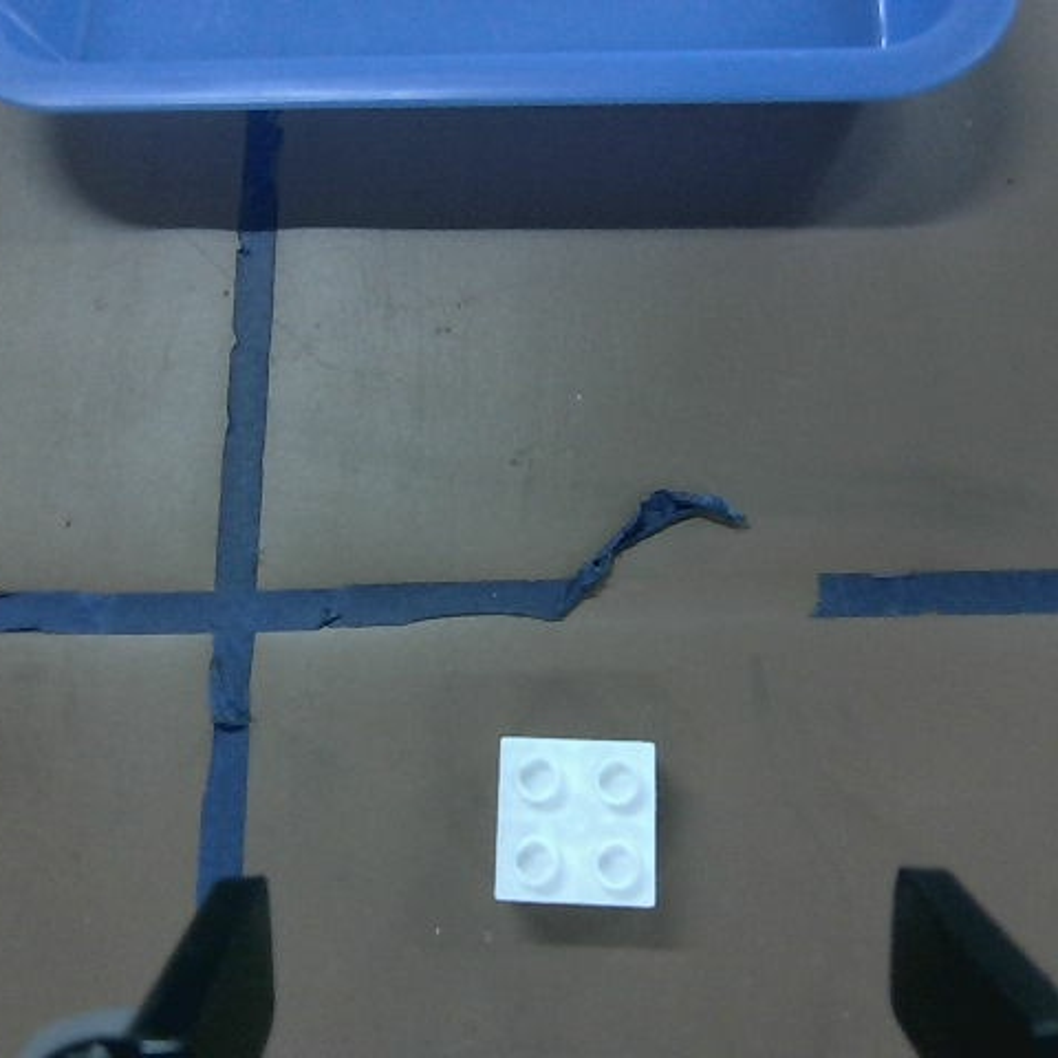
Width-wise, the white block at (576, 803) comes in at 3 centimetres.
